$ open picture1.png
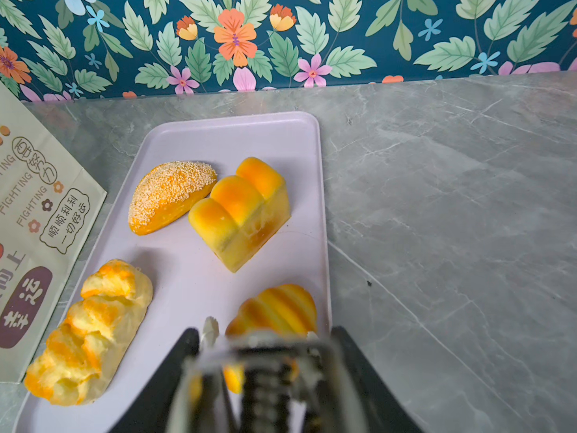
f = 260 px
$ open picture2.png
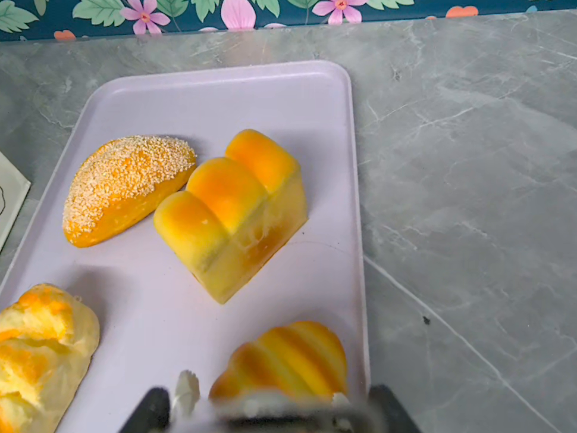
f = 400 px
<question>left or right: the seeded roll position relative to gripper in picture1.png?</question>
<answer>left</answer>
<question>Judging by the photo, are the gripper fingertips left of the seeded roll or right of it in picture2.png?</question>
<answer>right</answer>
